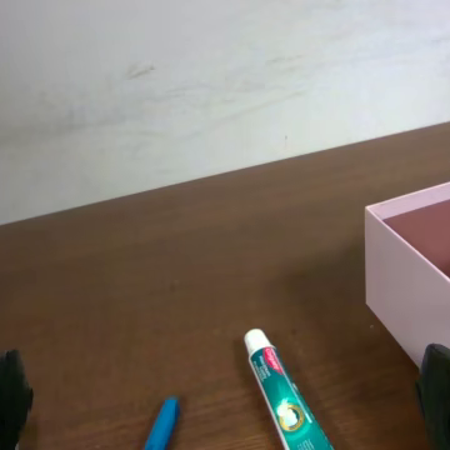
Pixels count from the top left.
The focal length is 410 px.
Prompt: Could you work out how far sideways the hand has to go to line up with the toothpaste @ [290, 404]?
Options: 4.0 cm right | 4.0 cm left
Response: 4.0 cm right

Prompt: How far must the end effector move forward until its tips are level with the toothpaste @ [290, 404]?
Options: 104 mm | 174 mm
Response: 104 mm

